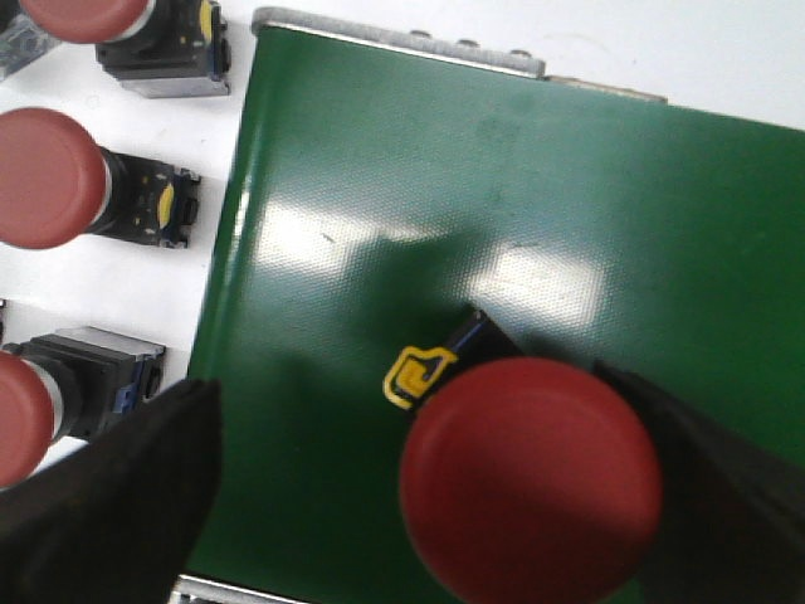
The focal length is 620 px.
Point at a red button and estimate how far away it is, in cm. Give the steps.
Location: (532, 483)
Edge pixels: (401, 481), (660, 481)
Size in the image = 660 - 401 = 259 px
Actual size ≈ 3.8 cm
Depth = focal length × actual size / size in the image = 620 × 3.8 / 259 = 9.1 cm
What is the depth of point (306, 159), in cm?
16.6
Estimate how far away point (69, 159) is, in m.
0.163
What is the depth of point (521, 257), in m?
0.163
